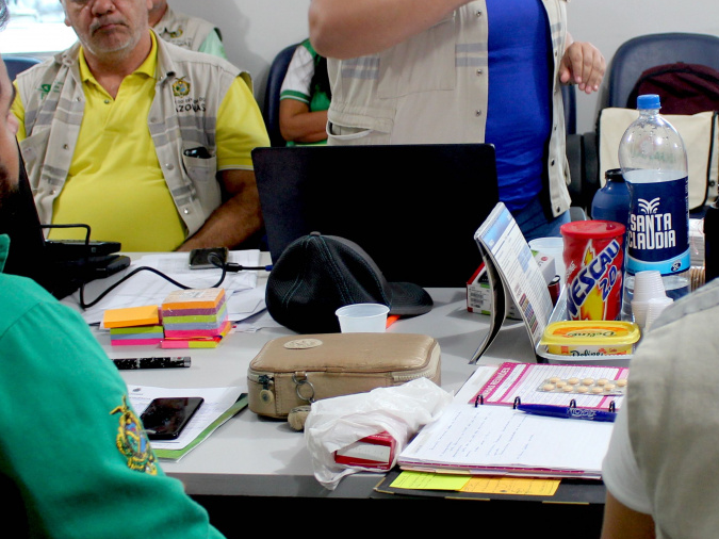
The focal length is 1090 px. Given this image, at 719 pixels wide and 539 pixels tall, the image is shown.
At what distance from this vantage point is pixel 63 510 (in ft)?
2.89

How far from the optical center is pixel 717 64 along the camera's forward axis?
167 inches

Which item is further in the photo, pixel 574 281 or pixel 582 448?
pixel 574 281

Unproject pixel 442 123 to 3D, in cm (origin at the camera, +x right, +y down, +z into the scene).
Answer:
(18, -32, 234)

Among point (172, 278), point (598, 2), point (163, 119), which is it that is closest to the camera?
point (172, 278)

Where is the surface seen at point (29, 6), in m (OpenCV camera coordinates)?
(-1.54, -1.24, 5.30)

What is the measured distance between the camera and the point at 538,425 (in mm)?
1340

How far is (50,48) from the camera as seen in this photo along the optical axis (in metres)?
5.30

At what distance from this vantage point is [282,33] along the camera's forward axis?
15.9 ft

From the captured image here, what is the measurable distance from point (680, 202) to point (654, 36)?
9.32ft

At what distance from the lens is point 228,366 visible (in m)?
1.72

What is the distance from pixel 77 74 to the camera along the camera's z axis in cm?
292

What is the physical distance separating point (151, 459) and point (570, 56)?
1632 millimetres

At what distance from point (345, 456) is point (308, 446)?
0.07 m

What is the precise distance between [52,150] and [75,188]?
0.42 feet

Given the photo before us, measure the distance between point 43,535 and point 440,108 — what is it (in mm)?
1607

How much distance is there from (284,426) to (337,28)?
1031 mm

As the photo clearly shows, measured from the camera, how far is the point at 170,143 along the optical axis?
283 centimetres

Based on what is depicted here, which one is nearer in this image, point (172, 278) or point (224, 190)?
point (172, 278)

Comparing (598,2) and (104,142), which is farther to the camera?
(598,2)

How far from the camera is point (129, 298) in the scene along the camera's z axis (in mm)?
2065

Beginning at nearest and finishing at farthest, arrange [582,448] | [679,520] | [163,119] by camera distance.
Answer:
[679,520]
[582,448]
[163,119]

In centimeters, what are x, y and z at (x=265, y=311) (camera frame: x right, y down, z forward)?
(-17, 8, 201)
